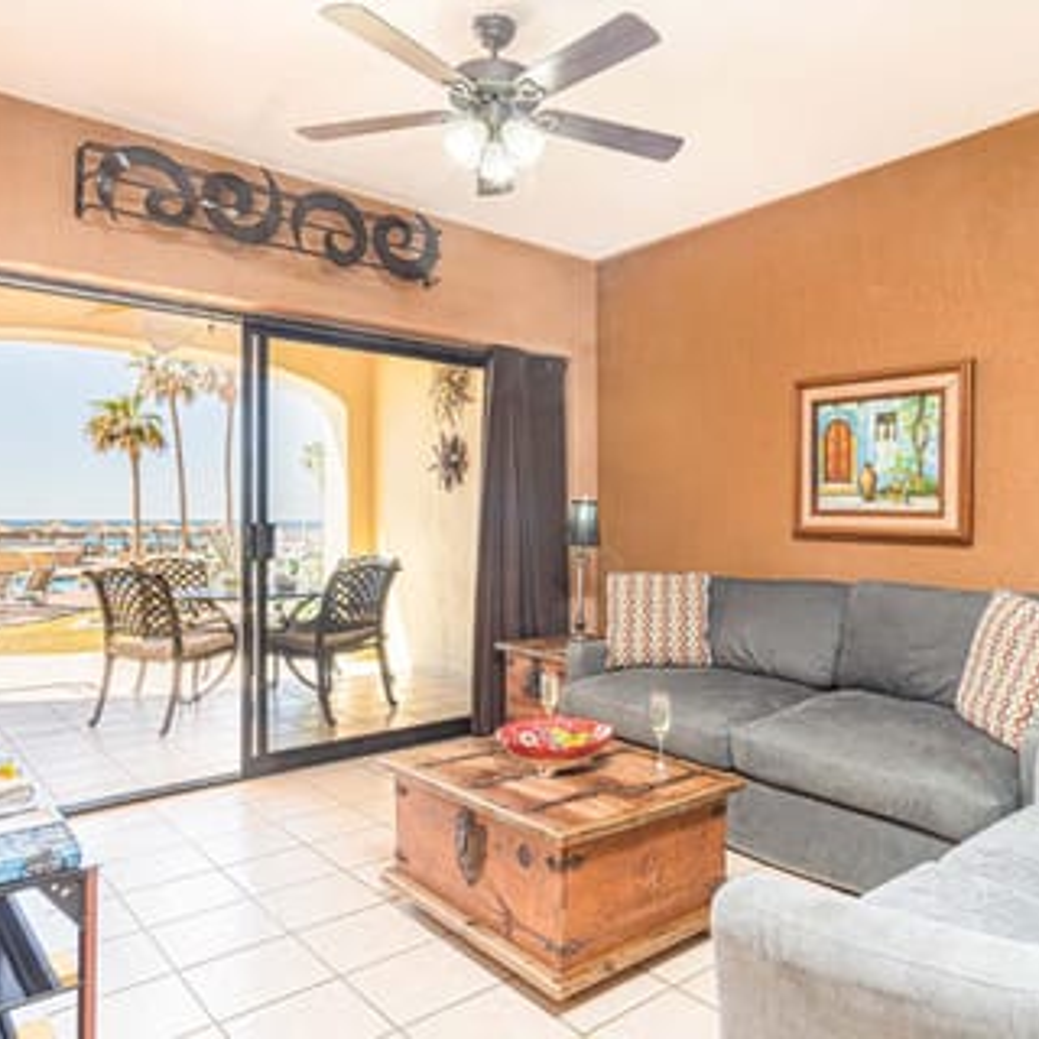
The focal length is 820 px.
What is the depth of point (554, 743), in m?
2.42
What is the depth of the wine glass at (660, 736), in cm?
245.3
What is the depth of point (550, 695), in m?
4.02
